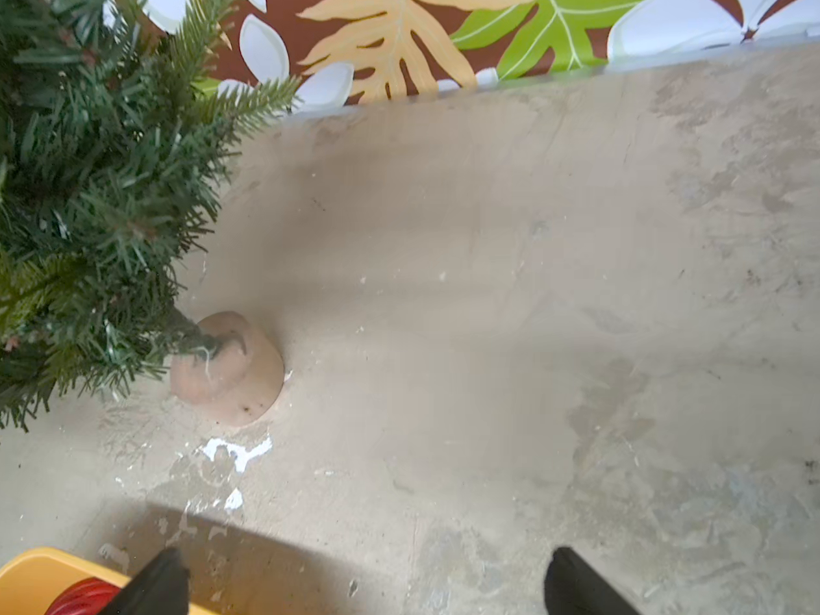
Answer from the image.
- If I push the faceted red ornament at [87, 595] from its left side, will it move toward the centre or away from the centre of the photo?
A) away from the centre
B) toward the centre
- B) toward the centre
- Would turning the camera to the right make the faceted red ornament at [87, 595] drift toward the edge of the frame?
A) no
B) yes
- B) yes
